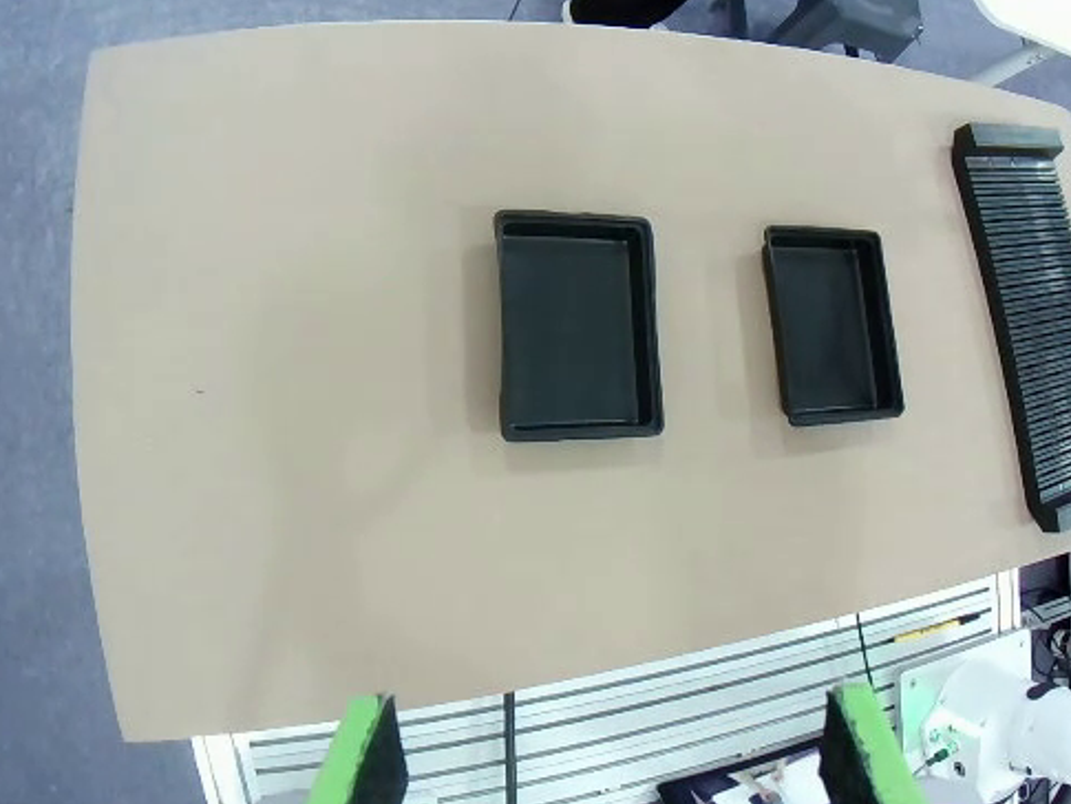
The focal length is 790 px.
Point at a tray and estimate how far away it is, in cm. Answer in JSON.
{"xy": [575, 270], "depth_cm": 67.2}
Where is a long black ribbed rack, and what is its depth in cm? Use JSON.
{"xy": [1021, 230], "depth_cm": 83.5}
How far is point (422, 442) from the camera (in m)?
0.629
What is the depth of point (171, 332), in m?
0.561
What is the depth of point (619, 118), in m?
0.691
